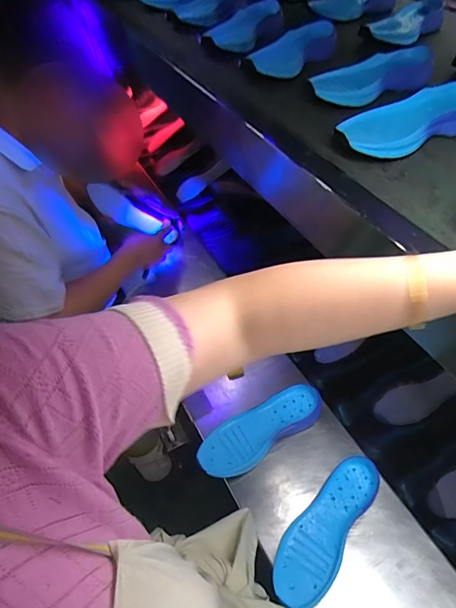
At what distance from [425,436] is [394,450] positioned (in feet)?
0.218

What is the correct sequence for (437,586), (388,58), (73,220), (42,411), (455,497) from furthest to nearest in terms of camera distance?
(73,220)
(388,58)
(455,497)
(437,586)
(42,411)

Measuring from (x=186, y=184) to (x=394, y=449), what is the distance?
103.8 cm

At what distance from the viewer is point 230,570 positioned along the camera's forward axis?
43.7 centimetres

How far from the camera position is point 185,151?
1474 millimetres

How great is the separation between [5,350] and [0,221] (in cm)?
65.6

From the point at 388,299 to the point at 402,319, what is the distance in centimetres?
2.9

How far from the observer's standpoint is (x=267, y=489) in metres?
0.653

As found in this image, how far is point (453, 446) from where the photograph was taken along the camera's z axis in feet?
2.211

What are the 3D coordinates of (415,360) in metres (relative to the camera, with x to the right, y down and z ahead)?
(0.390, 0.119, 0.783)

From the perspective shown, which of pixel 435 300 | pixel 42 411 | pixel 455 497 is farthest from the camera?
pixel 455 497

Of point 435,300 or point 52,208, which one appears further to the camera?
point 52,208

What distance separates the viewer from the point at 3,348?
0.680 feet

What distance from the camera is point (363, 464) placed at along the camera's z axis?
63.1cm

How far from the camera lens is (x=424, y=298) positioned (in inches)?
11.24

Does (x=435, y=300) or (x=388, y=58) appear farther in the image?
(x=388, y=58)

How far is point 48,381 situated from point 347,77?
27.79 inches

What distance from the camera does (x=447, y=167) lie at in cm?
53.5

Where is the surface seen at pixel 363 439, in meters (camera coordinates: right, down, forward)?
(0.277, 0.279, 0.761)

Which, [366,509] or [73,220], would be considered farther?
[73,220]

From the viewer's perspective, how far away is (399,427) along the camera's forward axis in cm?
75.1

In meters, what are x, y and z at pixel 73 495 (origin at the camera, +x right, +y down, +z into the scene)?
(-0.086, 0.110, 0.226)

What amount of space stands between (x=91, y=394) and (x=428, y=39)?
111.0 cm
